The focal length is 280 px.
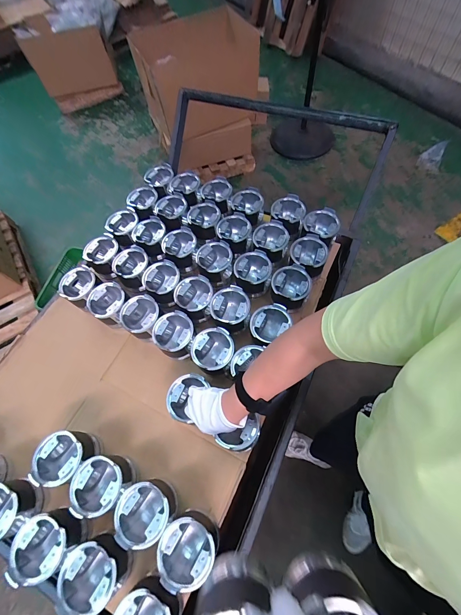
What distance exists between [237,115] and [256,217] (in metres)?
1.04

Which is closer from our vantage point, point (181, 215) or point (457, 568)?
point (457, 568)

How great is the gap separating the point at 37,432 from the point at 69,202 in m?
1.58

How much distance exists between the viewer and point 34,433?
26.45 inches

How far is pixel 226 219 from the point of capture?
0.80m

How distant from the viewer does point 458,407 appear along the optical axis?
0.622 feet

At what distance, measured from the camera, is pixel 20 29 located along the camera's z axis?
1848 millimetres

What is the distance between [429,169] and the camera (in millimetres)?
1754

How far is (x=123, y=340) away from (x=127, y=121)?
2.07 metres

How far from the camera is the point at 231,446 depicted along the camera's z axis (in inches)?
21.07

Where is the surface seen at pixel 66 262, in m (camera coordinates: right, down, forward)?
(-0.917, -0.248, 1.555)

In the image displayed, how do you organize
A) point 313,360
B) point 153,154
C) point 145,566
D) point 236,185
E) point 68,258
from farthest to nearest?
point 153,154
point 236,185
point 68,258
point 145,566
point 313,360

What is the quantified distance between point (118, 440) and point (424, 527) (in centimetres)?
61.2

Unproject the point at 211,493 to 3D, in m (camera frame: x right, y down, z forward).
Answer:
(-0.041, 0.389, 0.585)

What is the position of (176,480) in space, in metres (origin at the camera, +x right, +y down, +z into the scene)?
(-0.116, 0.368, 0.592)

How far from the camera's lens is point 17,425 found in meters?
0.68

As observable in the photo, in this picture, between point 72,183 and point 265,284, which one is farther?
point 72,183

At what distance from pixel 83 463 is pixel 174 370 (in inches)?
10.15

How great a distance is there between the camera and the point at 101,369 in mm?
733

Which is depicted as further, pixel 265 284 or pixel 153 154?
pixel 153 154

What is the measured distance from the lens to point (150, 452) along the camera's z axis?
24.68 inches

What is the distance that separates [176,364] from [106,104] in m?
2.43

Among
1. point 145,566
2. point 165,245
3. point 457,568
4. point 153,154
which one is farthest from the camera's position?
point 153,154
